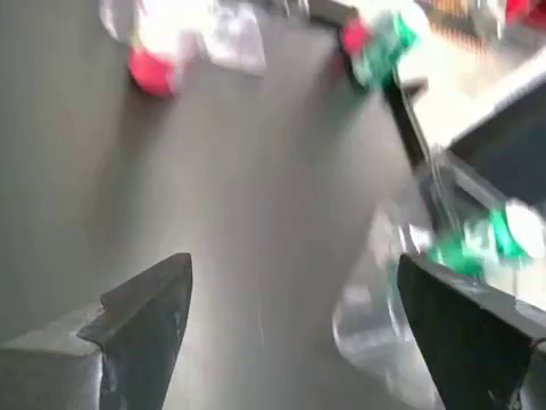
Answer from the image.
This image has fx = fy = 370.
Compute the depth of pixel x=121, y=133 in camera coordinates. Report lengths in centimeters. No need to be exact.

It's about 40 cm away.

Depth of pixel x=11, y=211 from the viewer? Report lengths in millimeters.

312 mm, roughly.

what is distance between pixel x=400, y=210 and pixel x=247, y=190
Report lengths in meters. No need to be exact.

Somewhere around 0.24 m.

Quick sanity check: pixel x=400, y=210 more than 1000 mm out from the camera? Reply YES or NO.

NO

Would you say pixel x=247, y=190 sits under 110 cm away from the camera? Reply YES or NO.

YES

